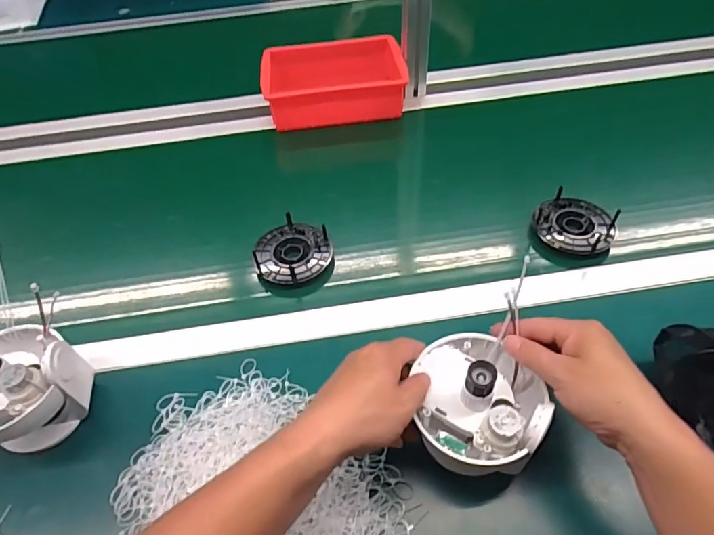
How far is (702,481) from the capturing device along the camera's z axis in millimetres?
304

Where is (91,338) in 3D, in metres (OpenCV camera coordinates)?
(-0.291, 0.078, 0.514)

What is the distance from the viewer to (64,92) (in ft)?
4.47

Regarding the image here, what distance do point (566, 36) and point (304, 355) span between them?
164.6 centimetres

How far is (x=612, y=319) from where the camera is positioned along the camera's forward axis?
558 millimetres

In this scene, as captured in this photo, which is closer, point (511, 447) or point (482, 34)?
point (511, 447)

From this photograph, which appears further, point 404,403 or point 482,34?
point 482,34

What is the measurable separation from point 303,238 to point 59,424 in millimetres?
337

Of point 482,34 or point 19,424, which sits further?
point 482,34

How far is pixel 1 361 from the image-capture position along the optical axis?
426 mm

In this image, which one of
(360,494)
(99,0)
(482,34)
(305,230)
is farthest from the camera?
(99,0)

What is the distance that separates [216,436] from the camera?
0.45 meters

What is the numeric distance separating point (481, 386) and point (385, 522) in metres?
0.15

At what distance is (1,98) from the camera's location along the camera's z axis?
1.45 meters

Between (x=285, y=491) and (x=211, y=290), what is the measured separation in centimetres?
34.2

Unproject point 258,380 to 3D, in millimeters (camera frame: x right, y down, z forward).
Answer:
(-105, 120, 500)

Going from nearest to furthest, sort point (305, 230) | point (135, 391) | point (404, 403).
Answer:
point (404, 403) → point (135, 391) → point (305, 230)

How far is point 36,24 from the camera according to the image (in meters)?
1.19

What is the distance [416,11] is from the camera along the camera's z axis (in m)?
0.73

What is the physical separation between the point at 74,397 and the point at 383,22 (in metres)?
1.27

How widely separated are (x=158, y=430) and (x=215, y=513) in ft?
0.70

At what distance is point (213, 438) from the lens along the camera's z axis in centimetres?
44.4

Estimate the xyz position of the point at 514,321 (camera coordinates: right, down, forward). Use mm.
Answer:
(140, 48, 418)
